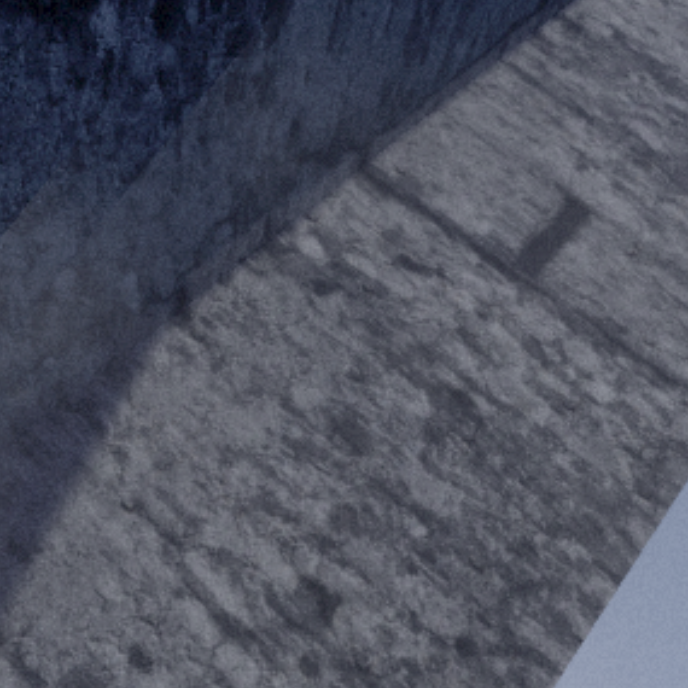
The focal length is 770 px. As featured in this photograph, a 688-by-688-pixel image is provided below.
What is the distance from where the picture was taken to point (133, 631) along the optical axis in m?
3.03

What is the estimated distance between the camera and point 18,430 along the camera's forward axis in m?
3.39

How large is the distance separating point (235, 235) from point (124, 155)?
113 centimetres

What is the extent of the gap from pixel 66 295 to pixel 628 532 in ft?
9.19

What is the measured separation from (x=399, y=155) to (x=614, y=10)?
258 cm

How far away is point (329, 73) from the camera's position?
387 centimetres

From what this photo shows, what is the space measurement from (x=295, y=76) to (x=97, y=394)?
1722 mm

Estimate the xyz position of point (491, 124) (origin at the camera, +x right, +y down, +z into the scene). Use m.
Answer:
(0.95, -1.40, 5.32)

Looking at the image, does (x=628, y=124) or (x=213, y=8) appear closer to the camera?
(x=213, y=8)

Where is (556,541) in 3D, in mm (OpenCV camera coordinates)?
(1000, 953, 3621)

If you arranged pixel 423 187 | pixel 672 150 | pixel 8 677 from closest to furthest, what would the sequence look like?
pixel 8 677
pixel 423 187
pixel 672 150

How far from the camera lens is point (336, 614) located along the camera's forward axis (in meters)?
3.23

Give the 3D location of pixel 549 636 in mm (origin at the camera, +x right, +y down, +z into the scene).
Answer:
(906, 1307, 3342)

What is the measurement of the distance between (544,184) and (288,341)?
2.10 metres

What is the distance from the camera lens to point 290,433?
3.70 meters

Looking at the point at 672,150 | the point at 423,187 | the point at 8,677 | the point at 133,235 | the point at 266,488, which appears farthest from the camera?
the point at 672,150

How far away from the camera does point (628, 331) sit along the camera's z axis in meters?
4.47

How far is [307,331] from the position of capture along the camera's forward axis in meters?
4.08

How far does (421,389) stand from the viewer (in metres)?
3.99

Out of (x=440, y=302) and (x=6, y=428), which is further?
(x=440, y=302)

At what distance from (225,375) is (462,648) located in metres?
1.70

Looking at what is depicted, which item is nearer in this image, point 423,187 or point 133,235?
point 133,235

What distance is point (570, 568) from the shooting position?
3.55m
